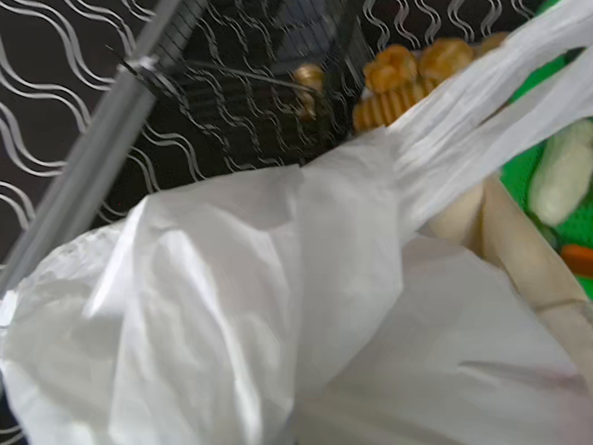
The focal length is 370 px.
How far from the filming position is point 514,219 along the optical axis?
240 mm

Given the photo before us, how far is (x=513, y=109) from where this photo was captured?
0.124m

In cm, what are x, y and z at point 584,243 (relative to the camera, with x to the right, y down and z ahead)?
(30.2, 1.5, 46.0)

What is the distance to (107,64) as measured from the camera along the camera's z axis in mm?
285

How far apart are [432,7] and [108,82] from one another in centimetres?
52.4

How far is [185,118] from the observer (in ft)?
1.225

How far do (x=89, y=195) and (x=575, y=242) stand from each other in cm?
49.8

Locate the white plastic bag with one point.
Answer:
[236, 308]

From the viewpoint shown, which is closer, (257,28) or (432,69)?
(257,28)

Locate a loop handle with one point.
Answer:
[554,66]

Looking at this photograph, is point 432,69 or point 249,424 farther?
point 432,69

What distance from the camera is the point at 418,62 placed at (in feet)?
2.033

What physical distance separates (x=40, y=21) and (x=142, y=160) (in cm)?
13.6

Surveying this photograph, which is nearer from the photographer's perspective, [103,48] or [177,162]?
[103,48]

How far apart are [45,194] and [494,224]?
30.4 centimetres

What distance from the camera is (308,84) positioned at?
33.6 cm

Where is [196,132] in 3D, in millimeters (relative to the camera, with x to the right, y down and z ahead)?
(-111, -92, 390)

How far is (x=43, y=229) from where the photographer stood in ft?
0.822

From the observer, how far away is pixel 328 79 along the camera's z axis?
1.111 feet
